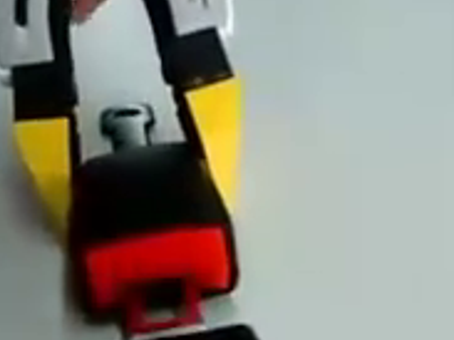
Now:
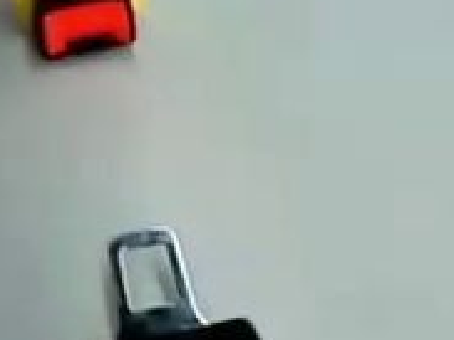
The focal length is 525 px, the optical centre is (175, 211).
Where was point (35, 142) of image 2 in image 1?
out of view
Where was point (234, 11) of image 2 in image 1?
[360, 202]
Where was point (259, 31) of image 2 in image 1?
[399, 244]
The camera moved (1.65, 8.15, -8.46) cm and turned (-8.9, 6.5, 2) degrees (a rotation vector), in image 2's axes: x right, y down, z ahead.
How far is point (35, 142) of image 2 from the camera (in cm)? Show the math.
Same point in image 1: out of view, so can't triangulate
Depth ≈ 21.6 cm
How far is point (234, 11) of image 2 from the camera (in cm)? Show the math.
Same point in image 1: (360, 202)
Lens distortion: too large to triangulate
Depth ≈ 29.8 cm
